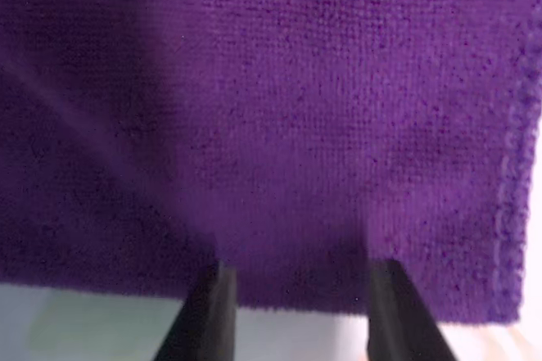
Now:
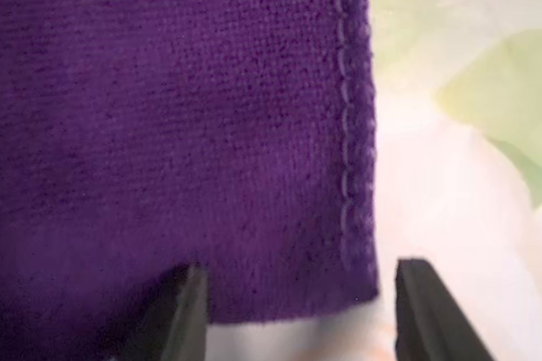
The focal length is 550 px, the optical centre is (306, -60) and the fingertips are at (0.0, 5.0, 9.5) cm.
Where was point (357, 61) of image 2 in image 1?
[528, 117]
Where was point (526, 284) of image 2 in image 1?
out of view
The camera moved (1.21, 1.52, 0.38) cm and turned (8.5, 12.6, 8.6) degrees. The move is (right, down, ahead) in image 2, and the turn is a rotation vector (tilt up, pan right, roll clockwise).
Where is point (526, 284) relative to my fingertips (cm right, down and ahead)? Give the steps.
In image 1: out of view, so can't triangulate
Estimated depth: about 10.6 cm
Right of the camera: about 4.2 cm
Down from the camera: about 6.2 cm
Offset = (right, down, depth) - fingertips = (4.2, 6.2, 10.6) - (0.0, 5.0, 9.5) = (4.2, 1.2, 1.1) cm
Is that point where the fingertips would close? maybe
